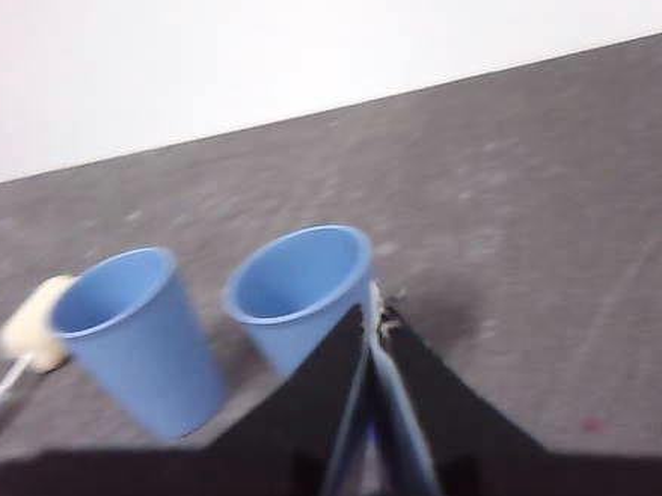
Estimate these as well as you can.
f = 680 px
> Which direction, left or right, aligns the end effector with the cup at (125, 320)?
Left.
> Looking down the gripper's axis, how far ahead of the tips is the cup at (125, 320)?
Around 22.1 cm.
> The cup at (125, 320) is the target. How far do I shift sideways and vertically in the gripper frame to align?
14.1 cm to the left and 13.8 cm down.
